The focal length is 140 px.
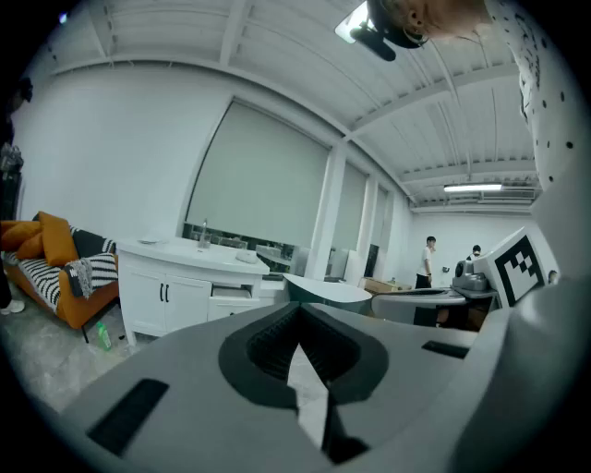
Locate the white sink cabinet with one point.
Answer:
(167, 297)

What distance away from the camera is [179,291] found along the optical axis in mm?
689

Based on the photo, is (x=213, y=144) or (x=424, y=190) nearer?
(x=213, y=144)

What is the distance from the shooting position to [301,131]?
172.4 cm

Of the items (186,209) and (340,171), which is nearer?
(186,209)

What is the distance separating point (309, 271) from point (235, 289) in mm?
1155

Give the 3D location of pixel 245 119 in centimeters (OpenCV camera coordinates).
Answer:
(-63.0, -140.4, 135.1)

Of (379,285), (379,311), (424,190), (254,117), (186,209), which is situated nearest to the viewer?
(379,311)

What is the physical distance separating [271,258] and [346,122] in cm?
245.3

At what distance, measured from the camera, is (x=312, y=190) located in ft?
6.23

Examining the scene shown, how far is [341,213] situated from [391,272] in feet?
7.19

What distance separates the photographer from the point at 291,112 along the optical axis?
1463 millimetres

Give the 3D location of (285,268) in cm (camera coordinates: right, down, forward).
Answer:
(-19.9, 59.0, 240.9)

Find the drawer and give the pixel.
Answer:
(232, 295)

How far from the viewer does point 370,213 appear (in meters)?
2.42

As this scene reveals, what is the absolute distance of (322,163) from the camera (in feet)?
6.42

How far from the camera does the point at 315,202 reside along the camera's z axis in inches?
76.33

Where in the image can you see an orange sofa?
(51, 269)

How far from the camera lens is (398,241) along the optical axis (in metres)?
3.07

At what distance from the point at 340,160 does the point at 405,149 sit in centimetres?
133.3
